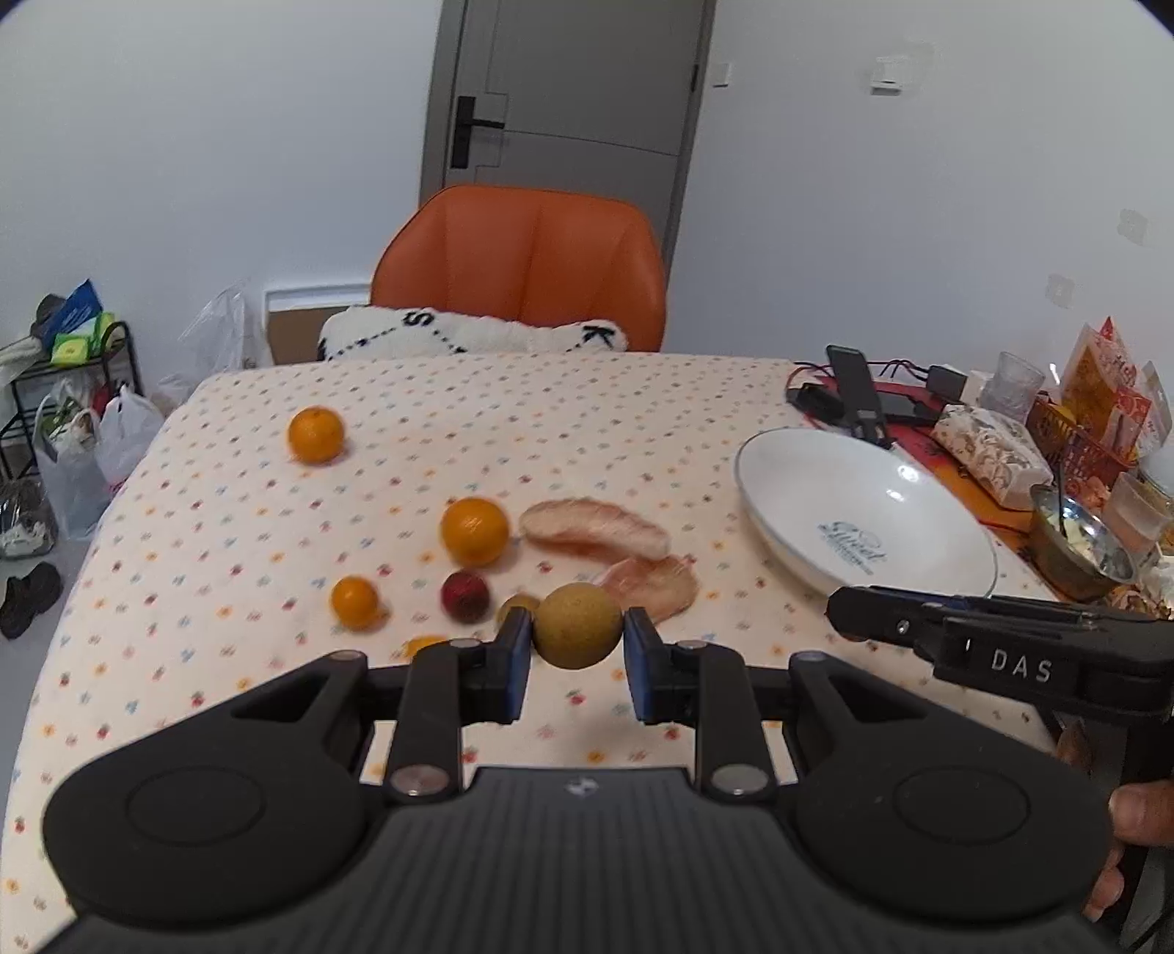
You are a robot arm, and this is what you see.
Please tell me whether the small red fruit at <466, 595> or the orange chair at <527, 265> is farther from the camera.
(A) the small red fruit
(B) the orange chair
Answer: B
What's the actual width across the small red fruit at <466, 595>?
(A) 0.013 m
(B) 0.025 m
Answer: B
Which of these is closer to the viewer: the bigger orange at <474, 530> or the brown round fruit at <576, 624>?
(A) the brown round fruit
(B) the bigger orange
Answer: A
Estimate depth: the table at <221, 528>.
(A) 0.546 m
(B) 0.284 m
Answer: B
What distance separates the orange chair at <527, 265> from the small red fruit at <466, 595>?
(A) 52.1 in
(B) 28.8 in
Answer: B
